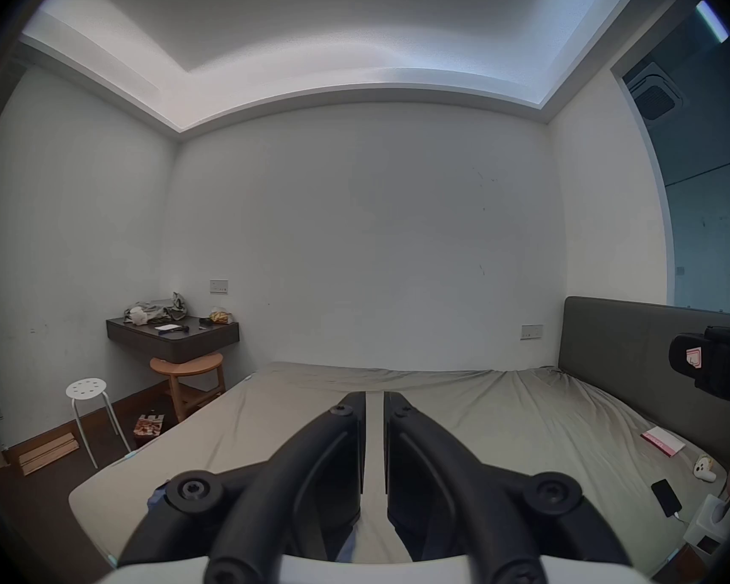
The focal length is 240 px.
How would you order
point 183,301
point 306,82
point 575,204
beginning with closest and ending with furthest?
point 575,204, point 306,82, point 183,301

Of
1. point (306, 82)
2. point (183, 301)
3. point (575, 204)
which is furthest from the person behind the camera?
point (183, 301)

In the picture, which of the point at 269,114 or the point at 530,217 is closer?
the point at 530,217

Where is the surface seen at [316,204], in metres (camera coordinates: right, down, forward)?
(-0.319, -0.565, 1.480)

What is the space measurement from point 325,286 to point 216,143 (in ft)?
5.31

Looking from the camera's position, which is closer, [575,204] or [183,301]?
[575,204]

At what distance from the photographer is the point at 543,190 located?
4.202 ft

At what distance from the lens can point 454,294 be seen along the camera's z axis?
1.40 metres

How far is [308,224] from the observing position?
1.49 m

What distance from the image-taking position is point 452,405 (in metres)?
0.99

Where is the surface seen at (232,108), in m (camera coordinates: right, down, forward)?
(-1.083, -1.463, 1.382)

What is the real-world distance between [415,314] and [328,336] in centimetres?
55.5

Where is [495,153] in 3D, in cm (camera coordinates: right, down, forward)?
(88.3, -95.1, 131.5)

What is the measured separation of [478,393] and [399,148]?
5.073 feet

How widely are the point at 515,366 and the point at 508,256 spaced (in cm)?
73.1

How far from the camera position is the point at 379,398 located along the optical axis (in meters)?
1.09

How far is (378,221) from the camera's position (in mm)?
1436

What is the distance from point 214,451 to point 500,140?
2.27 metres

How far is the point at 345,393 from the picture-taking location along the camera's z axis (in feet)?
3.71

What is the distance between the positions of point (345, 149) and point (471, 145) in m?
0.85

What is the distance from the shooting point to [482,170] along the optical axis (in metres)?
1.34

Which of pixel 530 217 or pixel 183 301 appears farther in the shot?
pixel 183 301

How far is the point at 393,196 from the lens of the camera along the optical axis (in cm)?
141.8
